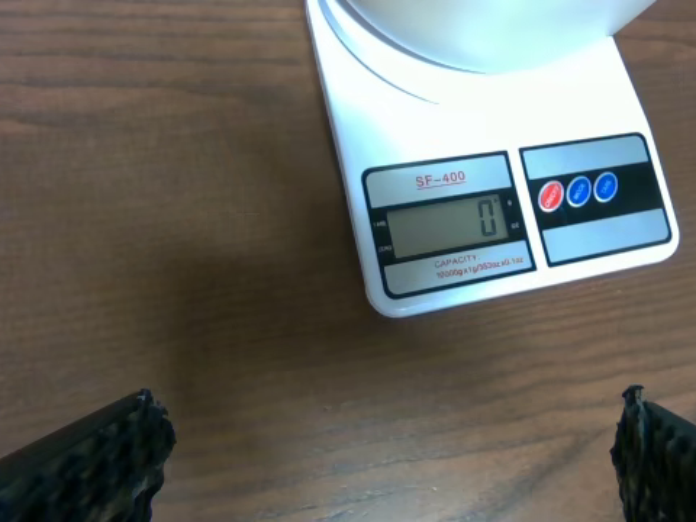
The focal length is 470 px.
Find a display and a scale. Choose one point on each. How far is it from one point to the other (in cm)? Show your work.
Display: at (445, 225), depth ≈ 20.1 cm
Scale: at (506, 193), depth ≈ 20.8 cm
Gap across the image ≈ 3.1 cm
Depth gap = 20.8 − 20.1 = 0.7 cm
Straight-line distance = √(gap across the image² + depth gap²) = √(3.1² + 0.7²) = 3.2 cm
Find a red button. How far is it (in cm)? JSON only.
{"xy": [553, 190], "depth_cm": 21.3}
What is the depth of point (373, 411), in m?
0.191
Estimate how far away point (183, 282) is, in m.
0.192
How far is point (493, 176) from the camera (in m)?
0.208
